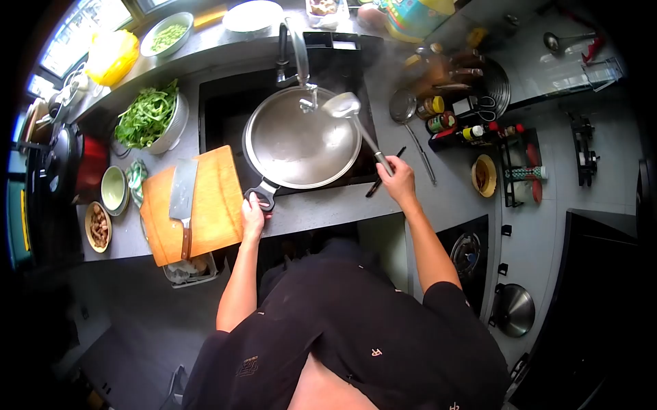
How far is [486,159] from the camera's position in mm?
804

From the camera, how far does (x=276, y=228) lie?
64.1 centimetres

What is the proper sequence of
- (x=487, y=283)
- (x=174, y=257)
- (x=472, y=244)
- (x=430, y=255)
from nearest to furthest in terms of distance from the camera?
(x=430, y=255) → (x=174, y=257) → (x=472, y=244) → (x=487, y=283)

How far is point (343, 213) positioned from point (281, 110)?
0.402m

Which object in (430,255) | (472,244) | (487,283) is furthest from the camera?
(487,283)

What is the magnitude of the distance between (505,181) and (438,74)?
1.937 ft

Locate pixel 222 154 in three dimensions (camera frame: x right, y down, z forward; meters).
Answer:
(-0.332, -0.164, 0.576)

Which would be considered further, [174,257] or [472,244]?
[472,244]

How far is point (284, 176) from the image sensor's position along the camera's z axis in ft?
2.064

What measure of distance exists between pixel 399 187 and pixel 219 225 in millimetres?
527

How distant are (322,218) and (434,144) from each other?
0.542m

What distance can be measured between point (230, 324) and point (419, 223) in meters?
0.468

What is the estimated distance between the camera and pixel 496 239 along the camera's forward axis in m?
0.897

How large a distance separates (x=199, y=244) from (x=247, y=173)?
362mm

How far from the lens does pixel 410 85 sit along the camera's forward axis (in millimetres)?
632

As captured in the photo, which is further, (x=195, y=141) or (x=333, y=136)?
(x=333, y=136)

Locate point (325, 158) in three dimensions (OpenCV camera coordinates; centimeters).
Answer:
(-1.9, -16.6, 70.7)

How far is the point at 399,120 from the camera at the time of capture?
0.692 metres

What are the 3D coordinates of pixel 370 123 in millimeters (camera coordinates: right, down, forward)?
(145, -311, 725)

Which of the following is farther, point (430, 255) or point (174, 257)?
point (174, 257)

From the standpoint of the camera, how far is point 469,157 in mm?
807

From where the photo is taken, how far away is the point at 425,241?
42.8 cm

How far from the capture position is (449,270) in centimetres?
39.5
